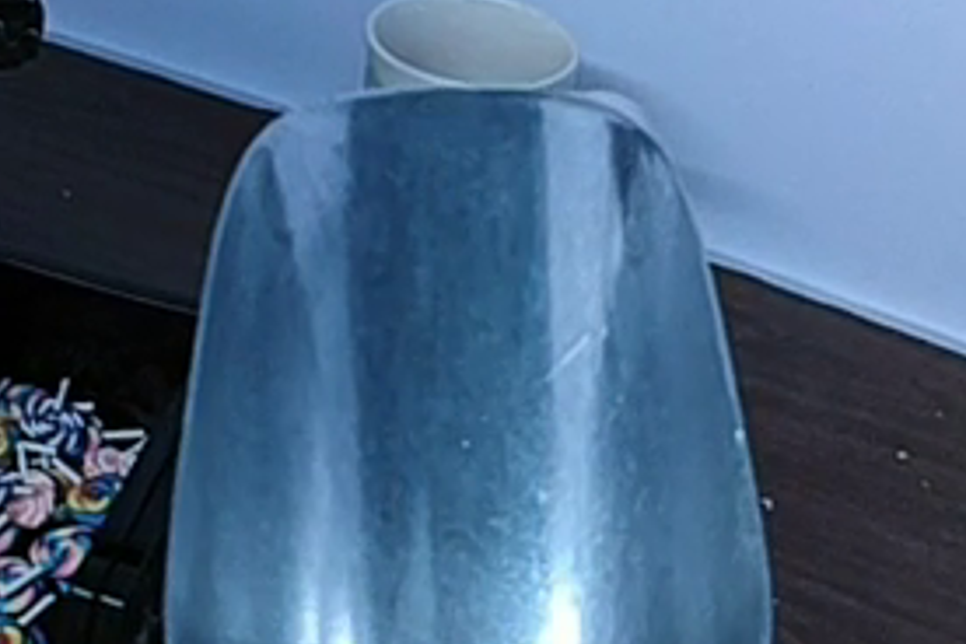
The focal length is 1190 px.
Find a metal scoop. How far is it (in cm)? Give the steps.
Position in the image: (477, 610)
Endpoints: (170, 592), (767, 637)
Apparent size = sqrt((767 - 170)**2 + (637 - 592)**2) = 599 px
True size ~ 5.7 cm
Depth = focal length * true size / apparent size = 1190 * 5.7 / 599 = 11.3 cm
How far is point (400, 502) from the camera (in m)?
0.130
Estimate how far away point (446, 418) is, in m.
0.135
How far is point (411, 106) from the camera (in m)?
0.153
